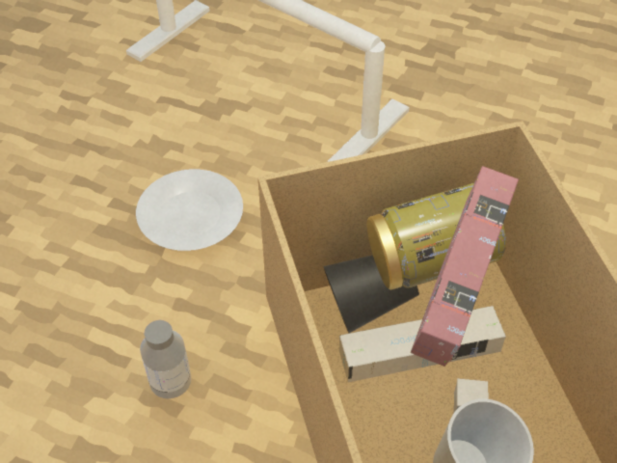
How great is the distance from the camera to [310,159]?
1239 millimetres

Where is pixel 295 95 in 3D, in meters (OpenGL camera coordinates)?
(-0.019, 0.203, -1.322)

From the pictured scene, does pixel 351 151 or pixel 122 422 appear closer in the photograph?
pixel 122 422

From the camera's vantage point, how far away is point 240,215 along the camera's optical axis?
115.6 cm

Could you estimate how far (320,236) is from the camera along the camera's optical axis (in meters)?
1.018

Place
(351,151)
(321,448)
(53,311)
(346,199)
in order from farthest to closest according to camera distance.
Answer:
(351,151) > (53,311) > (346,199) > (321,448)

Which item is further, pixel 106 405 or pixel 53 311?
pixel 53 311

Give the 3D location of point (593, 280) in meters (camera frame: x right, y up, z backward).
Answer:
(0.283, -0.048, -0.877)

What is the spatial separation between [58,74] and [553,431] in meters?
0.886

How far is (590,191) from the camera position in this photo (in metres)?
1.199

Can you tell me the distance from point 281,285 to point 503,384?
0.291 m

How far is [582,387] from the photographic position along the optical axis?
3.129 feet

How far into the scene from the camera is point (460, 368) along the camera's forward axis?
1.023 metres

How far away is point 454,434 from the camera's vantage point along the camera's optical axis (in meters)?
0.937

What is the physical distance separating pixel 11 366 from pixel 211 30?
64.7 cm

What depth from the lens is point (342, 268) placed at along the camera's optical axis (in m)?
0.994

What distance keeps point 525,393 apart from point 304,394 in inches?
10.26

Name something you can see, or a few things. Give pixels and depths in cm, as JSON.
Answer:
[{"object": "box", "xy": [464, 267], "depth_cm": 80.5}, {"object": "bottle", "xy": [165, 360], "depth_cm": 94.7}]
